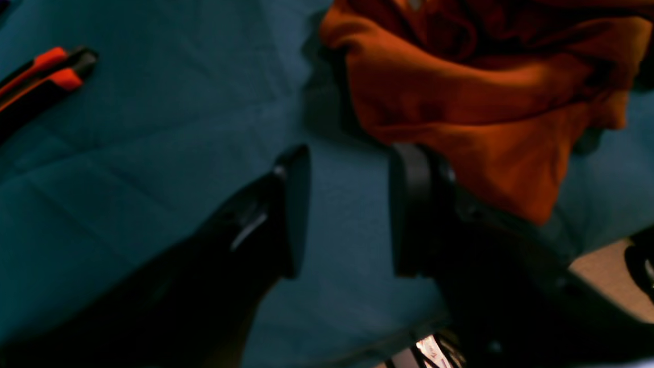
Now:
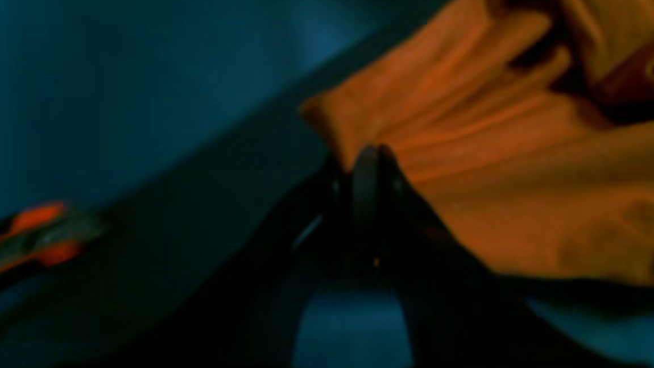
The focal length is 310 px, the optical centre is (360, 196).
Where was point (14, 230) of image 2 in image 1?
[34, 65]
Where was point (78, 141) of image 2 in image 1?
[81, 19]
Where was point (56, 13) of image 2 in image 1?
out of view
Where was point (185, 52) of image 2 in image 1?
out of view
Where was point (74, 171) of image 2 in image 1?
[78, 38]
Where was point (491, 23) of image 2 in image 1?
out of view
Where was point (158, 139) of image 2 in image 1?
[138, 8]
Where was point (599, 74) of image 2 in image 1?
out of view
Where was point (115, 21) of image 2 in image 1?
out of view
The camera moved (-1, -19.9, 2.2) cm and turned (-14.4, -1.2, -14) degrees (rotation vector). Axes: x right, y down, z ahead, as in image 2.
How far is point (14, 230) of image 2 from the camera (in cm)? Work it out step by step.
Same point in image 1: (34, 65)
Lens distortion: too large to triangulate
Estimated depth ≈ 14.9 cm
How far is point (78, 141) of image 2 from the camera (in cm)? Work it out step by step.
Same point in image 1: (81, 19)
Lens distortion: small
Corrected for the turn = (81, 19) rotated by (14.4, 1.2, 14) degrees = (99, -182)
Parallax in y = -182 - 141 = -323 px
Pixels from centre = -182 - 196 = -378 px
Depth = (focal length · move down - pixels from centre · move ahead) / parallax = (310 · (-19.9) - (-378) · 2.2) / (-323) = (-6169 - (-831.6)) / (-323) = -5337.4 / (-323) = 16.5 cm
